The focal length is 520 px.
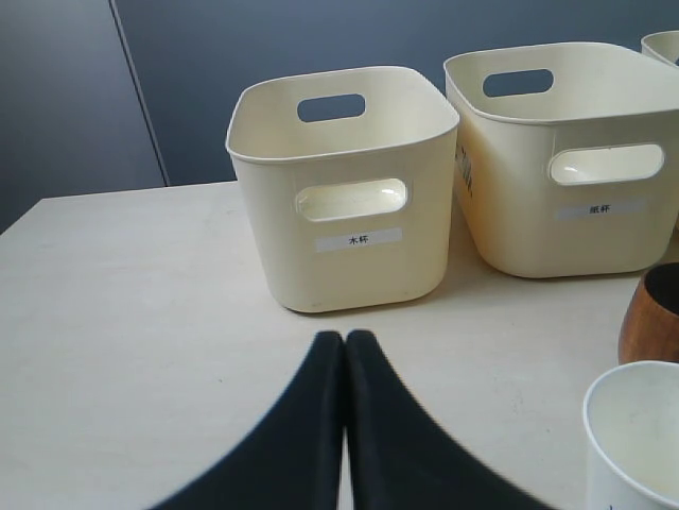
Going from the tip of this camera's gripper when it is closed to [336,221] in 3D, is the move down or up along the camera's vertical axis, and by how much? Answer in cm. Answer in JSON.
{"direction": "up", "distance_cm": 4.0}

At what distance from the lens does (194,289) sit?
1.698ft

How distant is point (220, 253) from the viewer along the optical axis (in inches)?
22.55

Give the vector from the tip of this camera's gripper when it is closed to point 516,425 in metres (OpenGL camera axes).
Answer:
(0.114, -0.094, -0.222)

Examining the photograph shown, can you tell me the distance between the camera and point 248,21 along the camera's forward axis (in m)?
0.95

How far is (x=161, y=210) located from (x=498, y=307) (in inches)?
17.33

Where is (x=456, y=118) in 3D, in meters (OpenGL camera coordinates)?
(0.095, 0.090, -0.418)

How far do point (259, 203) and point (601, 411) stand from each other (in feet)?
0.86

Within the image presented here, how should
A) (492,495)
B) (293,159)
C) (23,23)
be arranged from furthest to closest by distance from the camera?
(23,23) > (293,159) > (492,495)

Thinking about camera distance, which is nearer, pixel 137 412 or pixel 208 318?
pixel 137 412

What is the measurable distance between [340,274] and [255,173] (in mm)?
113

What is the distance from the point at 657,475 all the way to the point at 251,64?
89.8 centimetres

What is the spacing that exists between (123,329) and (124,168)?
66.0 centimetres

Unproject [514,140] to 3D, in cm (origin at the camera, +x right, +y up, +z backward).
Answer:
(13.8, 7.1, -40.9)

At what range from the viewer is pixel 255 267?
0.54 meters

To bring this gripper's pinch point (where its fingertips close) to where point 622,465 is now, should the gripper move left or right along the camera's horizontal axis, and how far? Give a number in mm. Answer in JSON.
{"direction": "right", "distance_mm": 140}

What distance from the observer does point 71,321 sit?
492mm

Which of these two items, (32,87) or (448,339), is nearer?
(448,339)

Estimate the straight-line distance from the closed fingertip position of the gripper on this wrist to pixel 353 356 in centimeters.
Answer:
2.0

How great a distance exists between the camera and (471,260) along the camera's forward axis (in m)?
0.51

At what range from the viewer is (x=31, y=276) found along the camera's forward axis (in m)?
0.57

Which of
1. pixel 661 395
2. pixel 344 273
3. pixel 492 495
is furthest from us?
pixel 344 273

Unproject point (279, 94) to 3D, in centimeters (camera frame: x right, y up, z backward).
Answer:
(-6.6, 15.6, -59.3)

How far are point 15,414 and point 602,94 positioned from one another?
64.5 cm

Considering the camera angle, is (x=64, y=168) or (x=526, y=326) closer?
(x=526, y=326)

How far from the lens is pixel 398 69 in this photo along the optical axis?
590mm

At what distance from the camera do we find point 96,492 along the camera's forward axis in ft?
1.08
